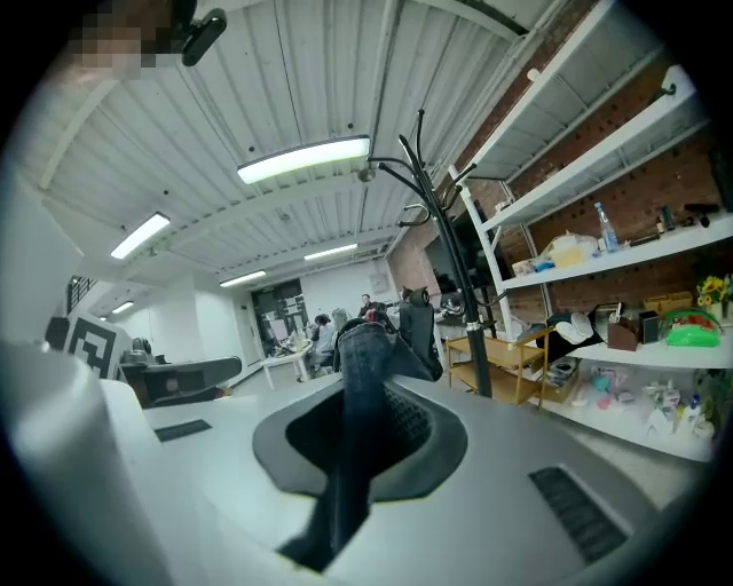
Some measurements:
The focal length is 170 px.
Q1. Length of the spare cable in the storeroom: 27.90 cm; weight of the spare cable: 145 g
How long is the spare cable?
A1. The spare cable is 27.90 cm long.

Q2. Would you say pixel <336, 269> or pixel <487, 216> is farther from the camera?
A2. Pixel <336, 269>

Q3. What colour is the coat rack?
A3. Black

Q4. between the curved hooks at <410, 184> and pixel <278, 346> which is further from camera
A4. Pixel <278, 346>

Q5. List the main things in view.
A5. Coat rack, shelves, bottle, flowers, cart, ceiling lights, tables, people, brick wall

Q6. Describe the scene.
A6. This is a fisheye view of an office or workshop with a white corrugated ceiling and long ceiling lights. A coat rack and white shelves full of assorted items stand on the right by a brick wall. People are sitting near tables in the background, and part of a grey device fills the foreground.

